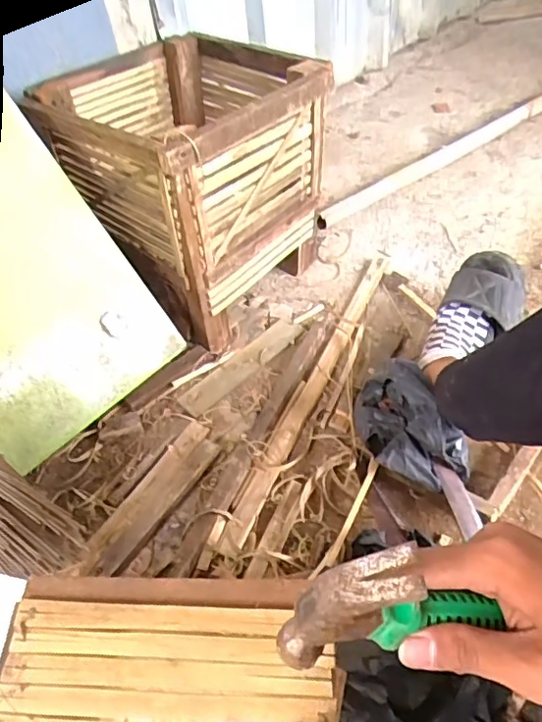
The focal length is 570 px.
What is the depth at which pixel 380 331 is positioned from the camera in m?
1.01

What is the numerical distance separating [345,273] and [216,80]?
1.374 feet

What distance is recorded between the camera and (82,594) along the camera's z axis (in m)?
0.38

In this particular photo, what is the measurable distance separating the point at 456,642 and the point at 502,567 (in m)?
0.04

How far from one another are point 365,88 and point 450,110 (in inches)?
9.38

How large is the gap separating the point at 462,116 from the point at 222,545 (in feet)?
4.38

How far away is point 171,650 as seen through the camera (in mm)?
355

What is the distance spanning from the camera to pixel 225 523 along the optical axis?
76.5cm

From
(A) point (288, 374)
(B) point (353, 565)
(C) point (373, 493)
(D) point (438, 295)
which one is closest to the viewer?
(B) point (353, 565)

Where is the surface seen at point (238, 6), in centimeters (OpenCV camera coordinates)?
(-7.1, -76.3, 121.7)

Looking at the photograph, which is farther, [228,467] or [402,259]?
[402,259]

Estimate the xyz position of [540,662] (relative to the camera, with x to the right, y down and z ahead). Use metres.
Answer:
(0.119, 0.134, 0.250)

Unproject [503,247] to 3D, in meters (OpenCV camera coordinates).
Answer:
(0.473, -0.231, 1.153)

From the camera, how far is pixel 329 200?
4.292ft

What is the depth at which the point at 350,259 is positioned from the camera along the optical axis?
45.02 inches

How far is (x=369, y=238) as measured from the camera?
1187 mm

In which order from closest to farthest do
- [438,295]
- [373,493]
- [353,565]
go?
[353,565] → [373,493] → [438,295]

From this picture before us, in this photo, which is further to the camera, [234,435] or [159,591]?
[234,435]

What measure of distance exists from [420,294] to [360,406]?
0.35 meters

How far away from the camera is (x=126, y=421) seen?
894mm

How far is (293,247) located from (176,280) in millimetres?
240

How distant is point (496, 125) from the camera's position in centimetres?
146.6
